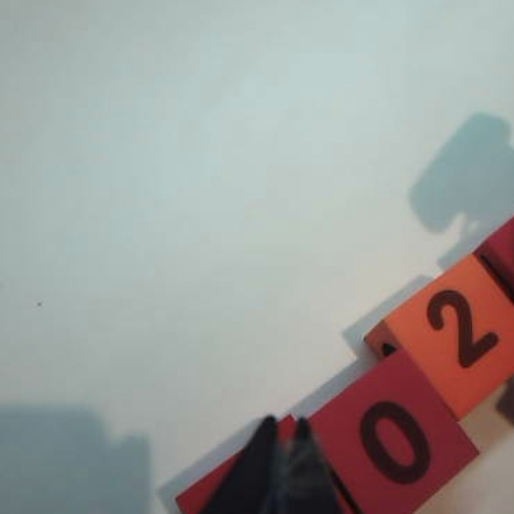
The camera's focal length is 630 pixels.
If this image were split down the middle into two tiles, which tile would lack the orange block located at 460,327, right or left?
left
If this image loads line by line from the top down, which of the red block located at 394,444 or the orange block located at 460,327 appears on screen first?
the orange block
